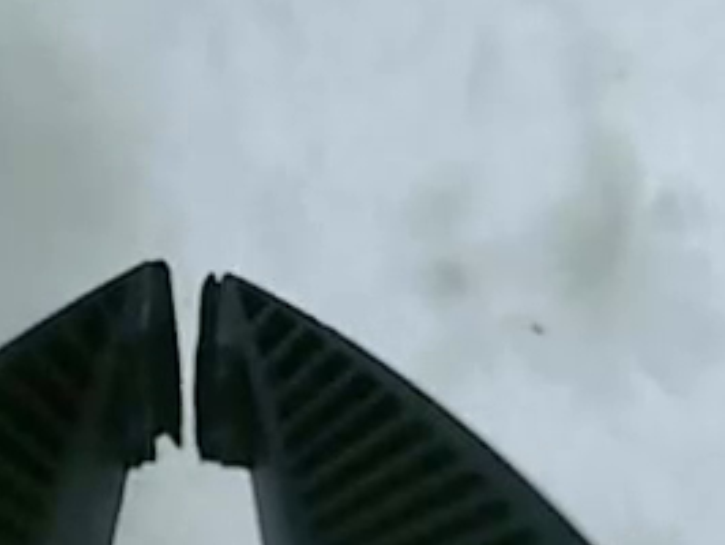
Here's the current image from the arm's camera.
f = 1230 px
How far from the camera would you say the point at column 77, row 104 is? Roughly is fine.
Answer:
14 cm.
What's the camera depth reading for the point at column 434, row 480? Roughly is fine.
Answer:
10 cm.
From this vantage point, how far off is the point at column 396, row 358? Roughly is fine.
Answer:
15 cm.
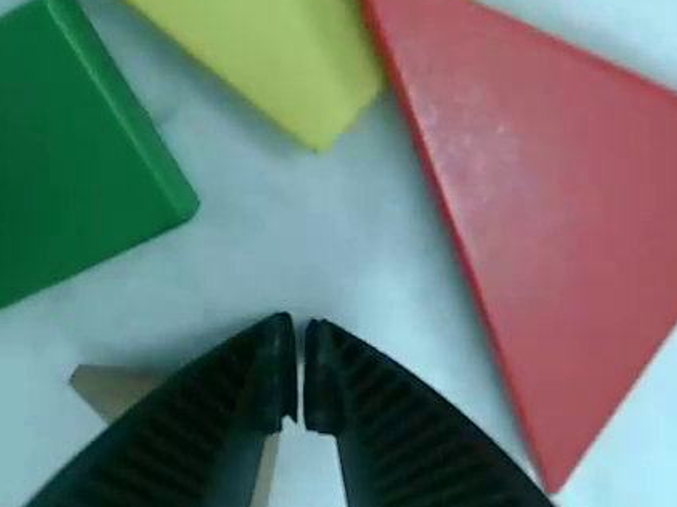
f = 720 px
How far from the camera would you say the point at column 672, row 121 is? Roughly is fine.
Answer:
10 cm.
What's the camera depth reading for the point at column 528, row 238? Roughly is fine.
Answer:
11 cm.
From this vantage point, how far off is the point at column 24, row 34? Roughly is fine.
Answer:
9 cm.
